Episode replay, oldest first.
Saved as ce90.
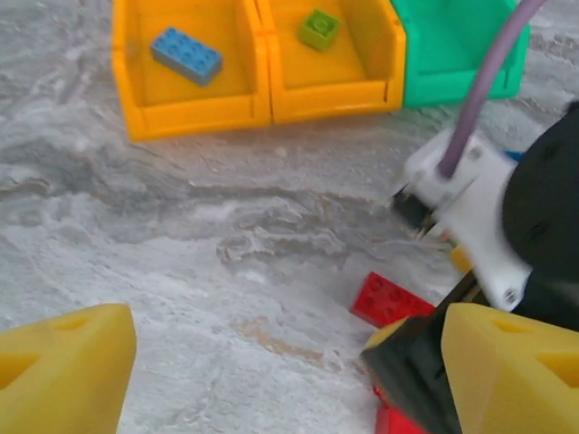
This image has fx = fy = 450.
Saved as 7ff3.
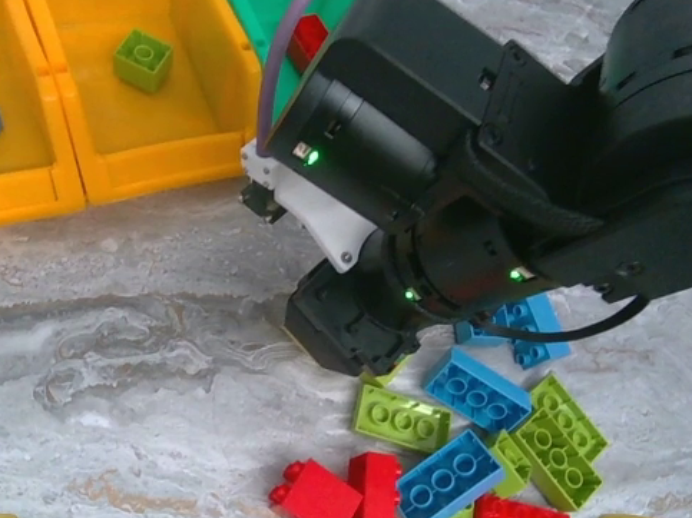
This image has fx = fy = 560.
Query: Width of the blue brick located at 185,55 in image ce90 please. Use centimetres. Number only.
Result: 3.7
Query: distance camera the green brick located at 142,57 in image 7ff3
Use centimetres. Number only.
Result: 39.7
